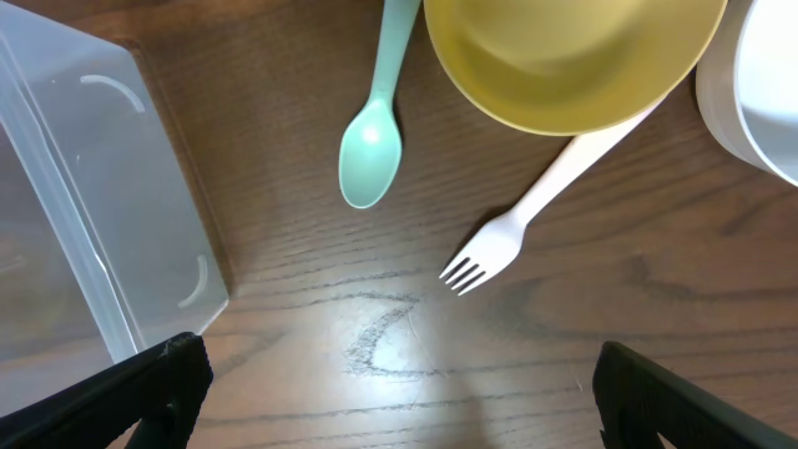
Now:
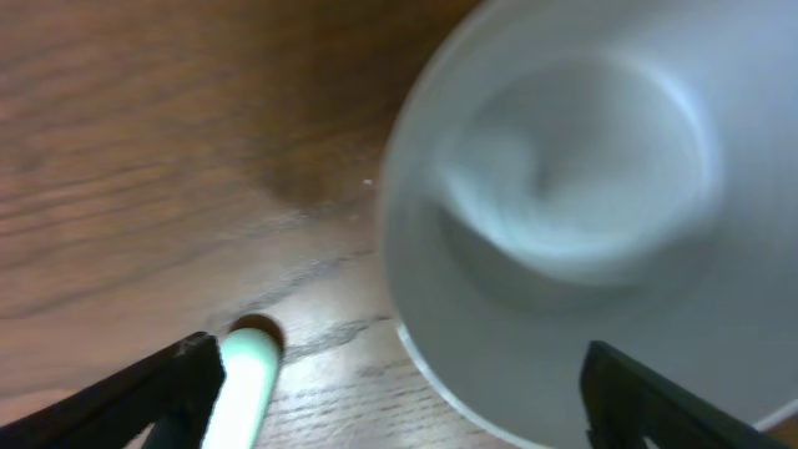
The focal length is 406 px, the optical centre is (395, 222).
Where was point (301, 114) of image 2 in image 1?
out of view
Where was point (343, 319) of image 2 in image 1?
out of view
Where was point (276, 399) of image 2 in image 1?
out of view
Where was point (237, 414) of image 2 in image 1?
out of view
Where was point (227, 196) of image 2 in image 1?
out of view
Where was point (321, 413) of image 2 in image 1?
out of view
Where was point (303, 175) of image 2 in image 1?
out of view
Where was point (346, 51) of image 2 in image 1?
out of view
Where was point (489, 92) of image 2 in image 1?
out of view
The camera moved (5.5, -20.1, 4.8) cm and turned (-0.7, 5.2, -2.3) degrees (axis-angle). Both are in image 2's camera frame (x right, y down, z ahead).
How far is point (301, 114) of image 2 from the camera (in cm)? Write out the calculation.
Match in image 1: out of view, so can't triangulate
Depth by eye ≈ 12.8 cm
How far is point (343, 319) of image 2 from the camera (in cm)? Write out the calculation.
Match in image 1: out of view, so can't triangulate
Depth by eye ≈ 14.5 cm
